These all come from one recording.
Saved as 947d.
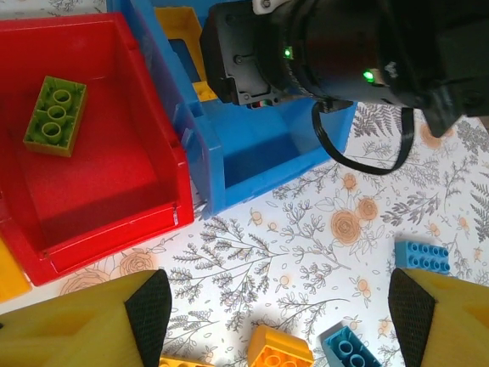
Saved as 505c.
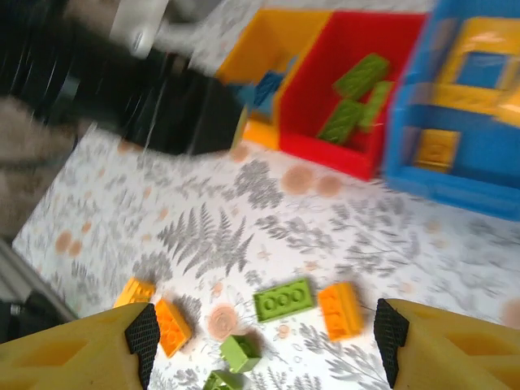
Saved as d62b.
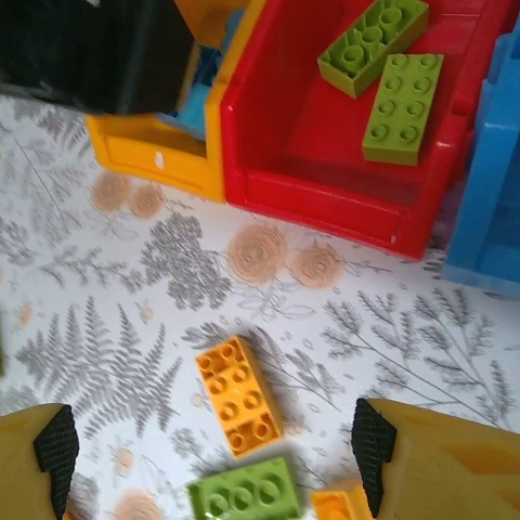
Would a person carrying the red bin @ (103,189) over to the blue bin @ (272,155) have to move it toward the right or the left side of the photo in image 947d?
Right.

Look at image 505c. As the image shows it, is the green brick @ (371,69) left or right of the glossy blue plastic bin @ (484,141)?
Left.

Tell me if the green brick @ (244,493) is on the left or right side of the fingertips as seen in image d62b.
Right.

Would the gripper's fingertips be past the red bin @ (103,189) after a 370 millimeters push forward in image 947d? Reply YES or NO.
YES.

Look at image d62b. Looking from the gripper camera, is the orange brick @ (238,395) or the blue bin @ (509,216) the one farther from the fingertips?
The blue bin.

